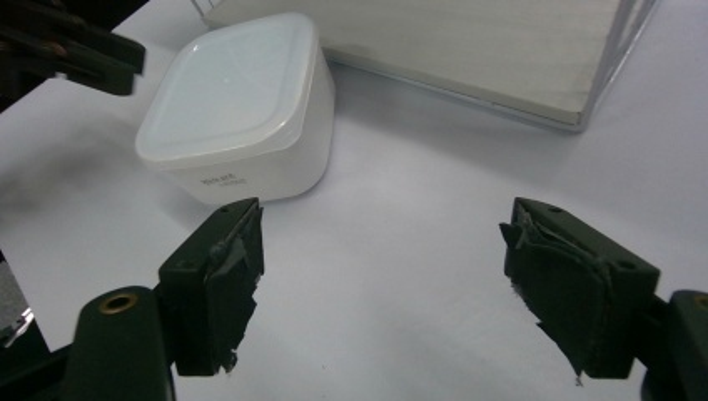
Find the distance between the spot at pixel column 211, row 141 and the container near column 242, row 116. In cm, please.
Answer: Around 2.3 cm.
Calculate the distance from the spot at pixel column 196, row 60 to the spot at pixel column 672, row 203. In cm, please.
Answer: Around 29.8 cm.
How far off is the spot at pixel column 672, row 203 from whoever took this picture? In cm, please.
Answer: Around 17.9 cm.
